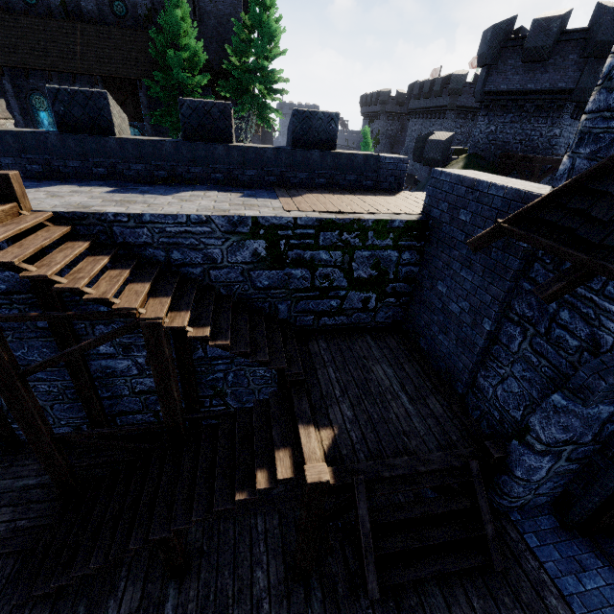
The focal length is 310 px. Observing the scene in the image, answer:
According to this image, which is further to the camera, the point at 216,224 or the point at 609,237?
the point at 216,224

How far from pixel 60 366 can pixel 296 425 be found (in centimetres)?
570

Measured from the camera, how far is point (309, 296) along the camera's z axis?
7.22 m

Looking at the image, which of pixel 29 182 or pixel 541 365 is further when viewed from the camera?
pixel 29 182

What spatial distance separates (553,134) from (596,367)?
20.7 m

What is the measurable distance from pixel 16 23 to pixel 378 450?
35.4m

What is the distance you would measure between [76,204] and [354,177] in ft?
23.5

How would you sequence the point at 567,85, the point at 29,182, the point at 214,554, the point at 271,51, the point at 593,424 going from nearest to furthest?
the point at 593,424 < the point at 214,554 < the point at 29,182 < the point at 567,85 < the point at 271,51

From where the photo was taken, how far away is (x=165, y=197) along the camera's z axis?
702 cm

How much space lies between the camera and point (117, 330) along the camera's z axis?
4.83 metres

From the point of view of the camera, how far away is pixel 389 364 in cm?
686

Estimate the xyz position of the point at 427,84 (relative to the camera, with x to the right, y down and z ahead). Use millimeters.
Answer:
(14548, -26835, 37094)

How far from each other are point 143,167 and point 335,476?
878 cm

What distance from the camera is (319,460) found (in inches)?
184

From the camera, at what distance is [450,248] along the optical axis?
6.21 meters

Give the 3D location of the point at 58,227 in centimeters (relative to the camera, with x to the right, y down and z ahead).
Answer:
(-427, -136, 526)

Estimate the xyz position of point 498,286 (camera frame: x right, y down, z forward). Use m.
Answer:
(3.15, -0.34, 5.05)

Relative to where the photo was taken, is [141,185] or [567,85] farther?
[567,85]

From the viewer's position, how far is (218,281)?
21.7 feet

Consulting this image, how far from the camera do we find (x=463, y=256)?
583 centimetres

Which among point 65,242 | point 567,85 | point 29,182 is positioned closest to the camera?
point 65,242

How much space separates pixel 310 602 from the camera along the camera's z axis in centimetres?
567

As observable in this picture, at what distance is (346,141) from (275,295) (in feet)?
269
